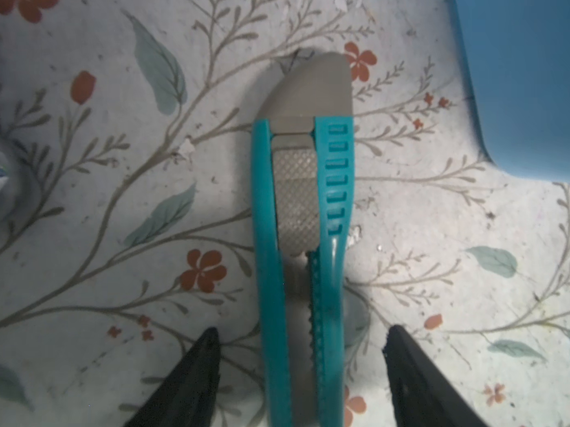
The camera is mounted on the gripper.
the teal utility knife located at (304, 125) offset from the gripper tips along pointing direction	2.4 cm
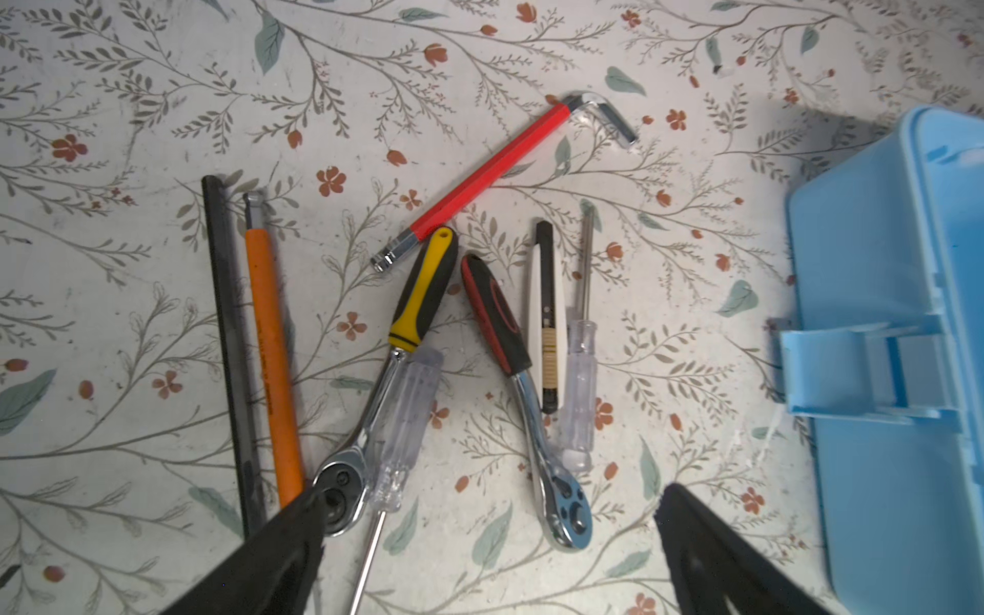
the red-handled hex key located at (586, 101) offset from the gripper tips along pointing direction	19.5 cm
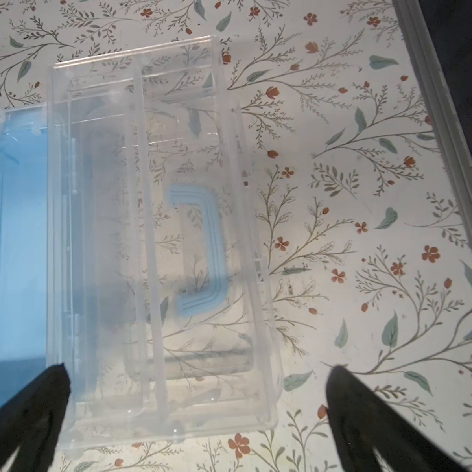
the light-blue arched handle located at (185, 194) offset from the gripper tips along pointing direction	22.3 cm
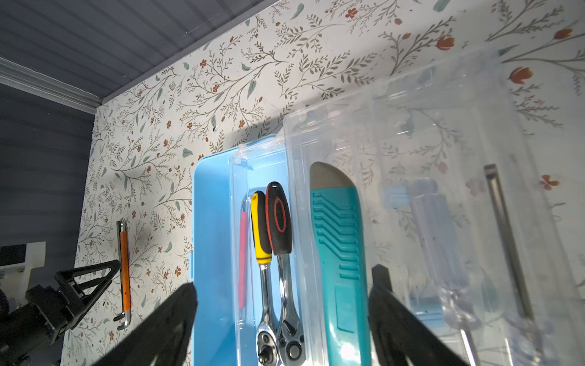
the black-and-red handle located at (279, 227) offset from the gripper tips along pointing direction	8.9 cm
